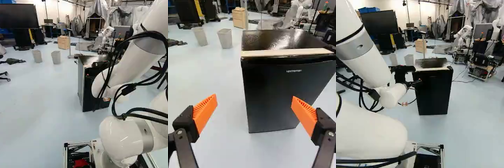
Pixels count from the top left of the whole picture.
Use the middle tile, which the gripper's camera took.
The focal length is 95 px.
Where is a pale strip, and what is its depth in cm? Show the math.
Location: (287, 52)
Edges: (240, 54), (330, 51)
Apparent span = √((330 − 240)² + (54 − 51)²) = 90 px
Physical span ≈ 42.2 cm
Depth = focal length × physical span ÷ apparent span = 95 × 42.2 ÷ 90 = 44.5 cm
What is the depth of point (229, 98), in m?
1.158
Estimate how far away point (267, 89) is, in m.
0.496
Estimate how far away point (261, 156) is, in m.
0.742
